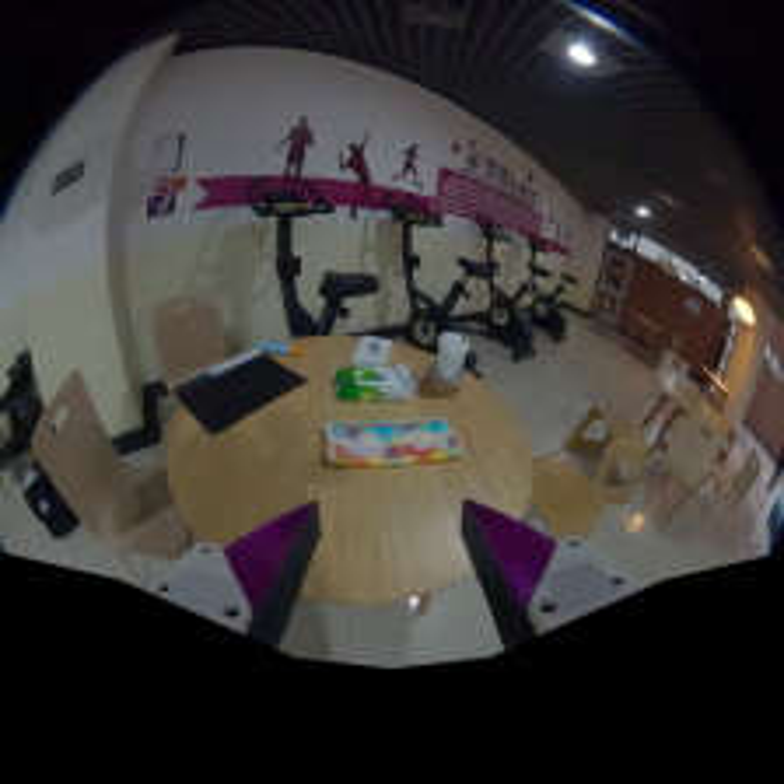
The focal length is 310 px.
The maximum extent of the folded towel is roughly 11.2 inches.
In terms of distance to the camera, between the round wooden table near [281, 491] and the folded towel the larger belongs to the folded towel.
